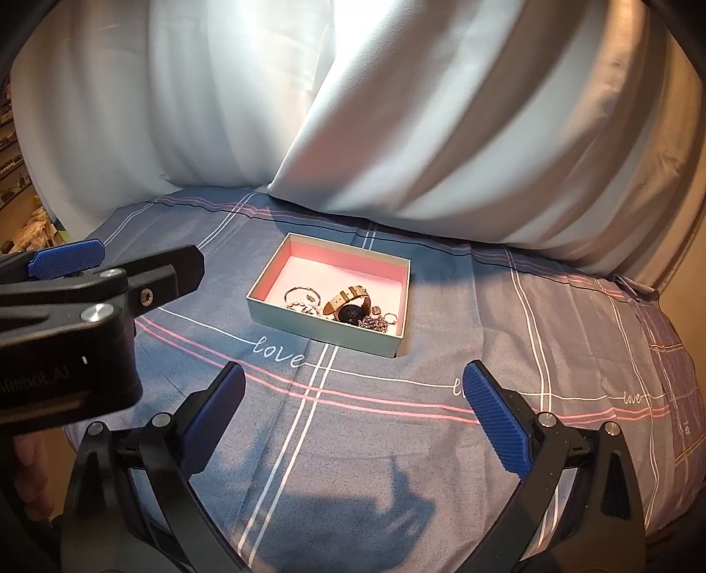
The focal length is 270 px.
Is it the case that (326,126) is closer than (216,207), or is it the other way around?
(326,126)

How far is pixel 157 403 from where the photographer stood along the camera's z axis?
232 millimetres

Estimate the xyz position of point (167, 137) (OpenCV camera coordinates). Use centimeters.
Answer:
(-42.5, -34.0, 44.9)

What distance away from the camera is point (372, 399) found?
0.291 meters

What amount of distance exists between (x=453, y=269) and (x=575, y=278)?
34.0 cm

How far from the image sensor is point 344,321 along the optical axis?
363mm

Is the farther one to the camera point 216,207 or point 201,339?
point 216,207

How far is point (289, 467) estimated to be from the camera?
21.7 centimetres

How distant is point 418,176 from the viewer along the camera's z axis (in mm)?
365

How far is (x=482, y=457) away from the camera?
0.761 ft

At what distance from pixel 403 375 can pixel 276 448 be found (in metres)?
0.173

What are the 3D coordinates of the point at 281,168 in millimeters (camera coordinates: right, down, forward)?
(-112, -184, 391)

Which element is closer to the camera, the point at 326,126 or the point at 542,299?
the point at 326,126

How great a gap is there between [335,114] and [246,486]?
0.412 meters

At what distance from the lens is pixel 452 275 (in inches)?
18.10

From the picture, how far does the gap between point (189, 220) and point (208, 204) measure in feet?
0.238

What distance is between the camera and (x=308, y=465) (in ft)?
0.728

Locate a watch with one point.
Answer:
[349,306]
